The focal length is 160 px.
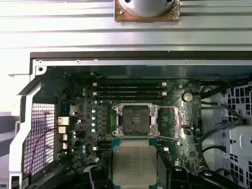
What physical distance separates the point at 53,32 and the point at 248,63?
15.48 inches

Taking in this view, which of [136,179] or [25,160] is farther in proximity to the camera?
[25,160]

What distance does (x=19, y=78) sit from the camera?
0.669 ft

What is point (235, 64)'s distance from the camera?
7.68 inches

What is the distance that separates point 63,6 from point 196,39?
33.3 centimetres

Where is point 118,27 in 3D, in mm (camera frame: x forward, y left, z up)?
(376, 17, 166)

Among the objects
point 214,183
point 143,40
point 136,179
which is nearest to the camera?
point 214,183

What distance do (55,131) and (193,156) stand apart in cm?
29.3

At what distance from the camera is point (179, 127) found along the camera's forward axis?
1.105 feet

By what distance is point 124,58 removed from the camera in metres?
0.20

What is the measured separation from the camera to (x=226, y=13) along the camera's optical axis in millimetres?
368

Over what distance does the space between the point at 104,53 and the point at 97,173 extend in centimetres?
14.7

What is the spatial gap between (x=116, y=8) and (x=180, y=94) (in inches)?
9.88

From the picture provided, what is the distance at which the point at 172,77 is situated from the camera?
13.03 inches

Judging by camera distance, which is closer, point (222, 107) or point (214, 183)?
point (214, 183)

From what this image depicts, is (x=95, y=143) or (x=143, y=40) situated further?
(x=143, y=40)

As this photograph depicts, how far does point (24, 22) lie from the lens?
1.239 feet

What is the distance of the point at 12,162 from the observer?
0.644 ft

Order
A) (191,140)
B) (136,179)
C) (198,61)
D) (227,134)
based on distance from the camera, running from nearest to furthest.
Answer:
(136,179)
(198,61)
(227,134)
(191,140)

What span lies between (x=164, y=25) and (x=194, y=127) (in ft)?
0.81

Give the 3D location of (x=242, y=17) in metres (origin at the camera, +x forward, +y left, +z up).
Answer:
(0.363, -0.276, 0.184)

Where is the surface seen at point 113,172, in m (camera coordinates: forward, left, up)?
(0.155, 0.012, -0.076)

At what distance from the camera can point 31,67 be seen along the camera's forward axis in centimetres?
20.5
